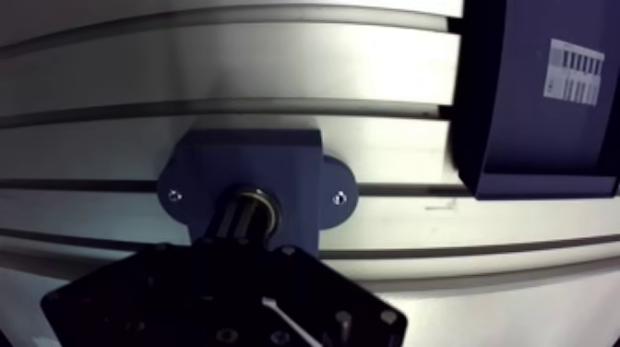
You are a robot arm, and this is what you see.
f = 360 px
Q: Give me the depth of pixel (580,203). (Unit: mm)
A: 216 mm
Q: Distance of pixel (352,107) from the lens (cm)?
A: 19.2 cm
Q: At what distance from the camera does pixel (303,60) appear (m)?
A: 0.174 m
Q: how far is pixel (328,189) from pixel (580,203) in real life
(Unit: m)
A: 0.204 m
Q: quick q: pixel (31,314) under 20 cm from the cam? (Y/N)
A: N
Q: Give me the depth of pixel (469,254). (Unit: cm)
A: 23.8 cm
